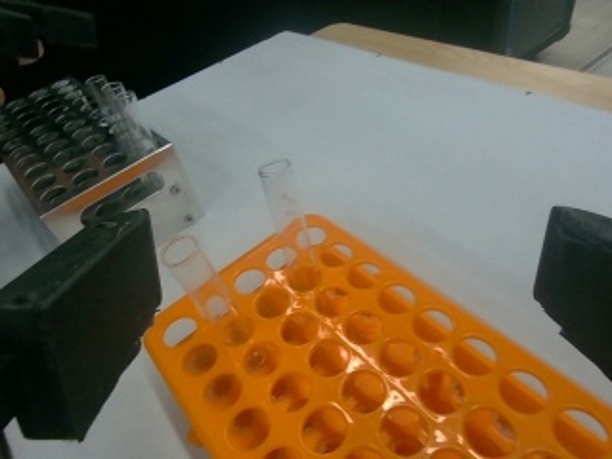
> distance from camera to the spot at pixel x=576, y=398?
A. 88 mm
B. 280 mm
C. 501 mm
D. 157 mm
D
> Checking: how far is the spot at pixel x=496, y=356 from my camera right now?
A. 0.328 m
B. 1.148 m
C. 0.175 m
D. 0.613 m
C
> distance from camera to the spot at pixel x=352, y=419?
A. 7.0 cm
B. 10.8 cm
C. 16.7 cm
C
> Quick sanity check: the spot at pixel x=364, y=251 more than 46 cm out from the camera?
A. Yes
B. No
B
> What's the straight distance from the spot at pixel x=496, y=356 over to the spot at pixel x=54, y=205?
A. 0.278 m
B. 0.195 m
A
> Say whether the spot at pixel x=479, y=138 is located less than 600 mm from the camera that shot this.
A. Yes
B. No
A
